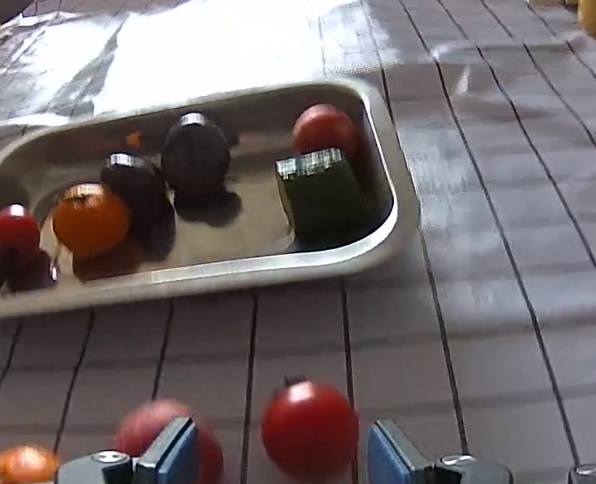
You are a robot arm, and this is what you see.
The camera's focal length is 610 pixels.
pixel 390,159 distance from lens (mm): 301
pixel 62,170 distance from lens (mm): 386
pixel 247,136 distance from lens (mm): 382
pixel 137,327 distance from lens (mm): 281
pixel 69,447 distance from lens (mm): 232
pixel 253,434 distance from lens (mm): 228
